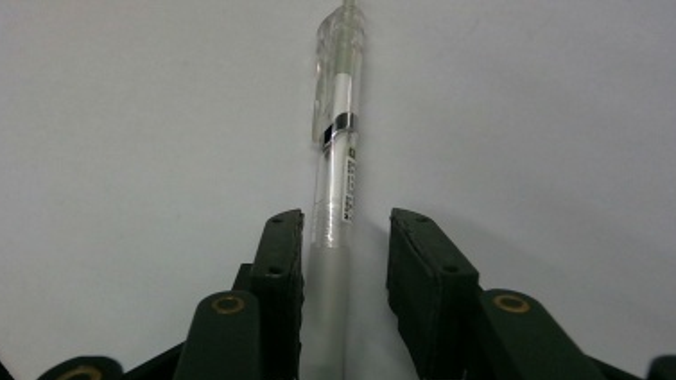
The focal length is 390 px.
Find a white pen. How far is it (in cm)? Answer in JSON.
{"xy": [341, 29], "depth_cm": 13.6}
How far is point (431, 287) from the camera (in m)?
0.07
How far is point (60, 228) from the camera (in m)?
0.13
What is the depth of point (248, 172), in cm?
12.9
